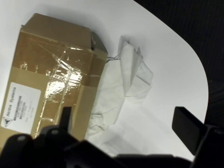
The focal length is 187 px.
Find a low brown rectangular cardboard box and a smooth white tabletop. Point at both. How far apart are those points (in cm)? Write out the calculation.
Low brown rectangular cardboard box: at (51, 89), depth ≈ 29.8 cm
Smooth white tabletop: at (172, 66), depth ≈ 37.5 cm
Offset across the image ≈ 23.1 cm
Depth offset = 37.5 − 29.8 = 7.7 cm
Total distance = √(offset across the image² + depth offset²) = √(23.1² + 7.7²) = 24.3 cm
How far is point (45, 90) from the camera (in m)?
0.298
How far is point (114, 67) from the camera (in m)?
0.355
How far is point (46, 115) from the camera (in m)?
0.304
